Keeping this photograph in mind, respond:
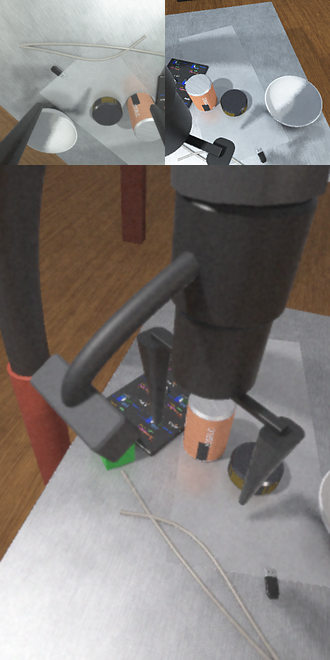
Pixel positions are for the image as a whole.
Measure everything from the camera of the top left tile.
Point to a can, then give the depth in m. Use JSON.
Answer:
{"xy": [142, 117], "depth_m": 0.336}

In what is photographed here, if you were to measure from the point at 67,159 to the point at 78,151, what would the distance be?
0.212 feet

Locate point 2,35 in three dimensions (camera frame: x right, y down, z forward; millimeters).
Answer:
(-188, -109, 379)

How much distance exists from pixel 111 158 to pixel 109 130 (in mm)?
146

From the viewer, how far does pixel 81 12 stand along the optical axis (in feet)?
1.097

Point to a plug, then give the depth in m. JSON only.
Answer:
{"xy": [58, 72], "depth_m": 0.404}

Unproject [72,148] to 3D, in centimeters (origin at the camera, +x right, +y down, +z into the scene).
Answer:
(-3.4, 23.8, 55.9)

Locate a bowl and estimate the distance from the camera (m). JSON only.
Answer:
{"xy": [53, 132], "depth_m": 0.518}

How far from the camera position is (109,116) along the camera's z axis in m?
0.424

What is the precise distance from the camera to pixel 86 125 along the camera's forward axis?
0.498 metres

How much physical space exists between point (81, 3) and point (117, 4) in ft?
0.250

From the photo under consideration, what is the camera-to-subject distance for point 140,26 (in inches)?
13.22

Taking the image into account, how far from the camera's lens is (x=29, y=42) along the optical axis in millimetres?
380

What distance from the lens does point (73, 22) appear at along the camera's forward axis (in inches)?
13.66

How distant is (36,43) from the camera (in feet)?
1.225

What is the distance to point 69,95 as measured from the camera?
1.460 ft

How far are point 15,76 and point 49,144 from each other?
244mm
